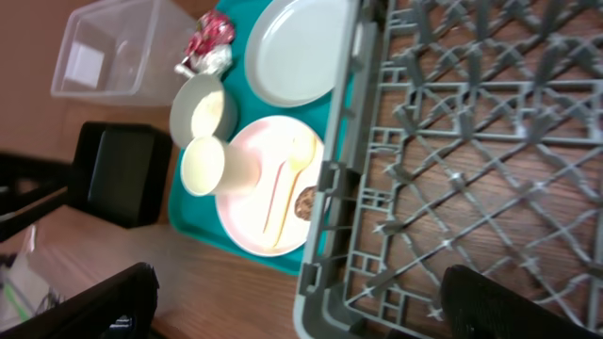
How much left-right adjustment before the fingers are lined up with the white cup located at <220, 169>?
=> Left by 96 mm
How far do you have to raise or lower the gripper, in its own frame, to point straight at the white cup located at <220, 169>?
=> Down by 84 mm
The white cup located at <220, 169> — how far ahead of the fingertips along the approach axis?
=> 263 mm
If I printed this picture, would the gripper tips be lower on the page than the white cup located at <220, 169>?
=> Yes
